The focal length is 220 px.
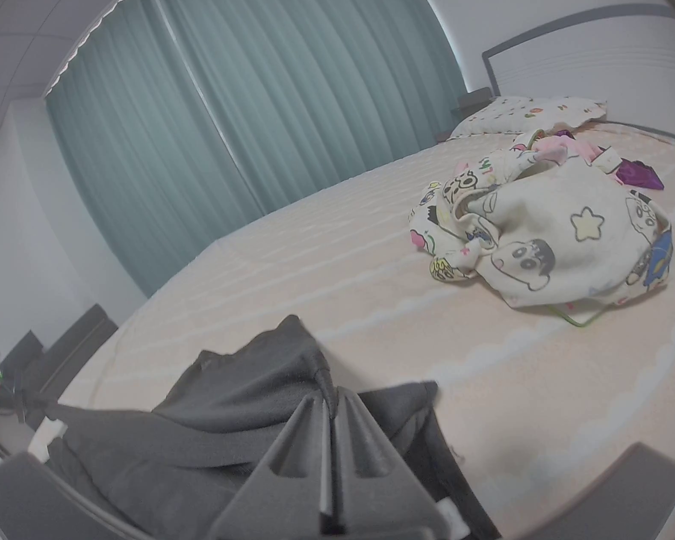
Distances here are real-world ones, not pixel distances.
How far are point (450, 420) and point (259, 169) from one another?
1.63 metres

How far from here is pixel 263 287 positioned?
349 millimetres

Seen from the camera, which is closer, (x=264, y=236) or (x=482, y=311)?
(x=482, y=311)

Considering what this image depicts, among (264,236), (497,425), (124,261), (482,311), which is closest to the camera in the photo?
(497,425)

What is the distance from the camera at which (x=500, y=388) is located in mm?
104

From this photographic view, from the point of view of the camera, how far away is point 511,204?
130mm

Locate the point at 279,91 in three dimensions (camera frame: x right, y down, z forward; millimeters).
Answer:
(-358, -1154, 1175)

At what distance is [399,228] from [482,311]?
0.21 meters

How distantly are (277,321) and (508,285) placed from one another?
9.09 inches

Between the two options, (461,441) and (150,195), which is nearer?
(461,441)

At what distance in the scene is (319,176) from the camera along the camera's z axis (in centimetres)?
144.6

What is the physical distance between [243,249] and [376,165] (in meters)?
1.15

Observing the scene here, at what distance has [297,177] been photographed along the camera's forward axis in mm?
1440

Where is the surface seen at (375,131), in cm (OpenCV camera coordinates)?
(26.4, -91.8, 133.4)

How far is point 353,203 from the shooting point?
1.987 ft

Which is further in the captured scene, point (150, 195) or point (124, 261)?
point (124, 261)

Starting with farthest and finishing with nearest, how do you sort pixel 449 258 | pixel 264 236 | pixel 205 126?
pixel 205 126 → pixel 264 236 → pixel 449 258

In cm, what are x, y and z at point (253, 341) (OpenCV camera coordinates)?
(-8.4, 7.2, 20.8)

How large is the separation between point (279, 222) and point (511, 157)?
78.6cm

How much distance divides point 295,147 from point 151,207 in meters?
1.33

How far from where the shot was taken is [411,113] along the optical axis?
129.7 cm

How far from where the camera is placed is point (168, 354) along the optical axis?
0.919 ft

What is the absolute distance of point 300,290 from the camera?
296 mm
